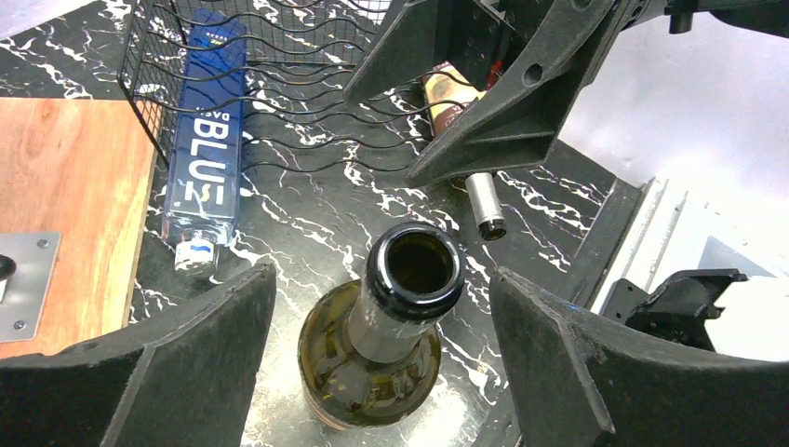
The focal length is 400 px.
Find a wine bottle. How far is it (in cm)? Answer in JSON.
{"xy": [368, 339], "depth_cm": 14.6}
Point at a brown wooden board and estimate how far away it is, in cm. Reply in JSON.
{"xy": [74, 144], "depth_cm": 41.9}
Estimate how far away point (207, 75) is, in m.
0.412
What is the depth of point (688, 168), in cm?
52.2
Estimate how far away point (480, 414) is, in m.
0.373
